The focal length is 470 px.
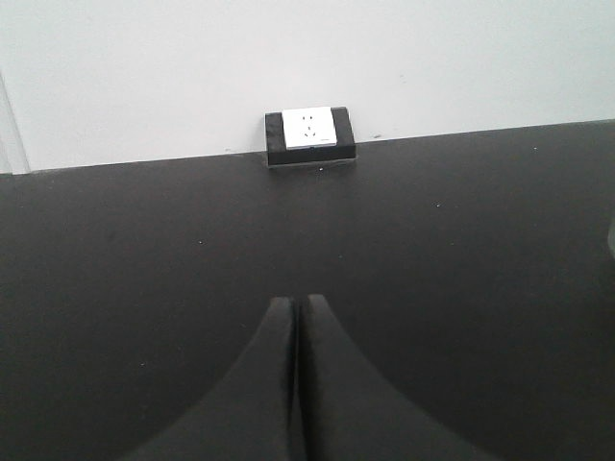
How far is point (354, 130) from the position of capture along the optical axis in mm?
853

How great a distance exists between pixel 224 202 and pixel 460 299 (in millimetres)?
348

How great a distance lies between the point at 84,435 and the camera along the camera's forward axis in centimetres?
30.6

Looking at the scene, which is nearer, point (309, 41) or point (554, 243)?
point (554, 243)

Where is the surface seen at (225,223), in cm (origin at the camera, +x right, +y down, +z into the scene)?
(-9.0, 1.8, 58.7)

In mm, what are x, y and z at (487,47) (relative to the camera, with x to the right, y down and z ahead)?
(323, -275, 812)

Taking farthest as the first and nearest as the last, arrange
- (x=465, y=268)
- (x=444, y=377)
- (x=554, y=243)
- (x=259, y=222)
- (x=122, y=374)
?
(x=259, y=222), (x=554, y=243), (x=465, y=268), (x=122, y=374), (x=444, y=377)

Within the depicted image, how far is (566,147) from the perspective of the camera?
757mm

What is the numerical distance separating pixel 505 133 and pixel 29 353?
786 millimetres

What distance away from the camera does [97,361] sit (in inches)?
14.58

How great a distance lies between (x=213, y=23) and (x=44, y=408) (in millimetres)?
615

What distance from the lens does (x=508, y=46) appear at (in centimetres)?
81.4

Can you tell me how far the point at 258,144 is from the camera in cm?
85.1

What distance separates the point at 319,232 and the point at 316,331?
450 mm

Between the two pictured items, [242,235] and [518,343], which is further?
[242,235]

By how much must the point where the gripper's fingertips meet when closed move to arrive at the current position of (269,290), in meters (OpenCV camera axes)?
(-0.027, 0.047, 0.323)

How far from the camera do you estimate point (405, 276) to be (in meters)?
0.450

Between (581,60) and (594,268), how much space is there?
554 millimetres

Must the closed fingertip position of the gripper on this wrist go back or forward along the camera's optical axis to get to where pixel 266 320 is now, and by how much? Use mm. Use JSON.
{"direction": "back", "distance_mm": 19}

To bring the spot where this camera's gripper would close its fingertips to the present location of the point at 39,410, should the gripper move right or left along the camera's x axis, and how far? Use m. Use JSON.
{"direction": "left", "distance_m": 0.178}

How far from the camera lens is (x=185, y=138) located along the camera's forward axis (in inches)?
32.90

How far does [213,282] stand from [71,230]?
0.246m

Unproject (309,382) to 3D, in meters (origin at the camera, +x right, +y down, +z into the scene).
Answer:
(0.002, 0.034, 0.093)

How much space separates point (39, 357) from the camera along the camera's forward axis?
1.241 feet

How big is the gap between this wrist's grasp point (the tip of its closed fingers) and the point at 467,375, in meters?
0.258

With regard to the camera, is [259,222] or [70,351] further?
[259,222]

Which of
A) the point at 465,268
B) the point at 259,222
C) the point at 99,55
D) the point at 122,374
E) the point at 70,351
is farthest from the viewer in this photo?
the point at 99,55
